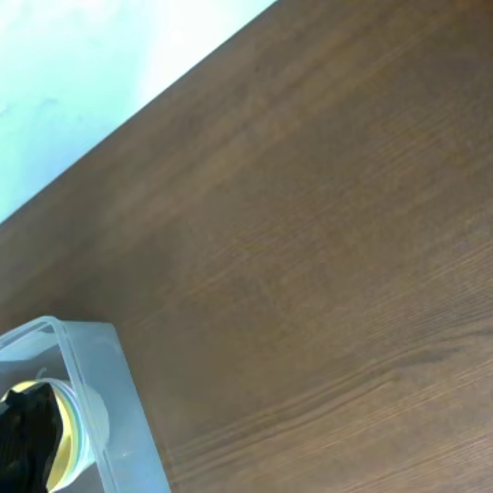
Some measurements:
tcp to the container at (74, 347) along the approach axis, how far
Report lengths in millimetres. Approx. 289 millimetres.
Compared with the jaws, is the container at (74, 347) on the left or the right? Confirmed: left.
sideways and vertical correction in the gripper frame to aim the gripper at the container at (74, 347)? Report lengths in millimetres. The gripper should go 201 millimetres left and 207 millimetres down.
